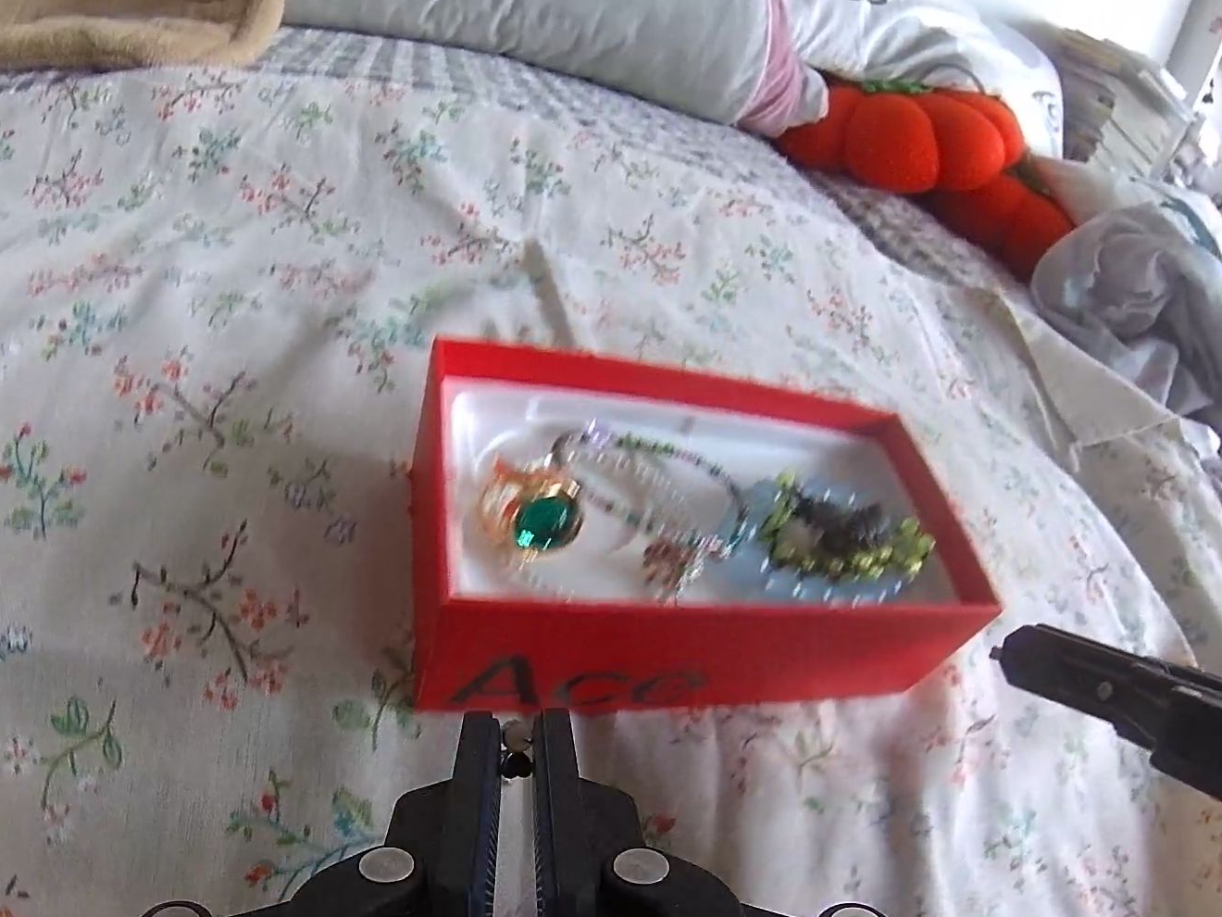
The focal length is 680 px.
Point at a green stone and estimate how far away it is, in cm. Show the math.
Position in the image: (546, 525)
Opposite edges: (514, 522), (579, 522)
Size in the image = 579 - 514 = 65 px
Physical size: about 1.7 cm
Depth = focal length * physical size / size in the image = 680 * 1.7 / 65 = 17.8 cm
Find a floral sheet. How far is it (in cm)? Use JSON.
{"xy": [108, 337], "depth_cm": 23.2}
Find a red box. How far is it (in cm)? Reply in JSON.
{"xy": [494, 655], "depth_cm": 16.3}
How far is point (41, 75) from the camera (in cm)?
32.5
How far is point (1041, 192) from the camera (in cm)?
61.6
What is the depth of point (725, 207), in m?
0.428
